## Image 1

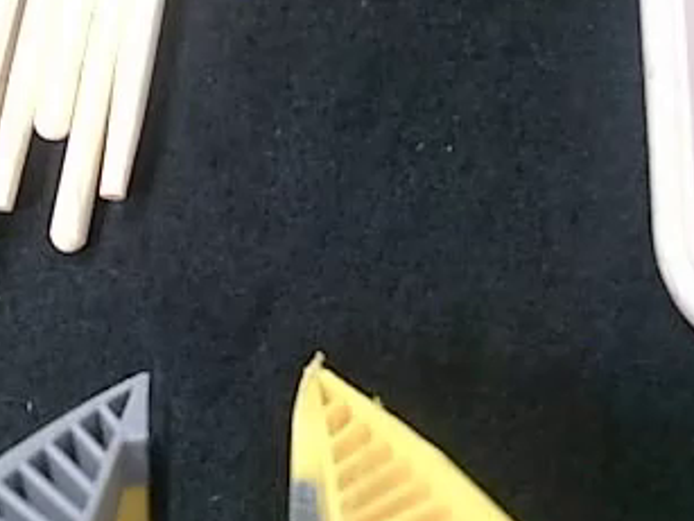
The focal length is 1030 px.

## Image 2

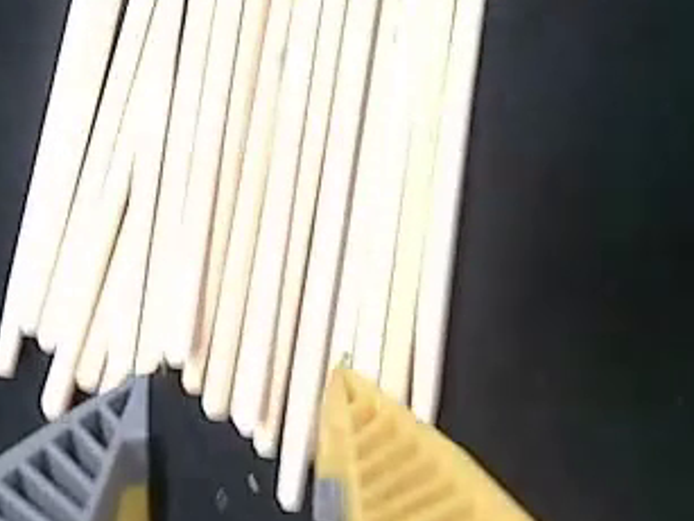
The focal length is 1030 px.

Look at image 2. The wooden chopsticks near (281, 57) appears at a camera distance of 215 mm.
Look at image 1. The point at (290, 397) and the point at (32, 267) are 45 mm apart.
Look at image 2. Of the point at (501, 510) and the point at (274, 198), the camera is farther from the point at (274, 198).
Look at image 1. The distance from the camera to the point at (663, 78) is 145 mm.
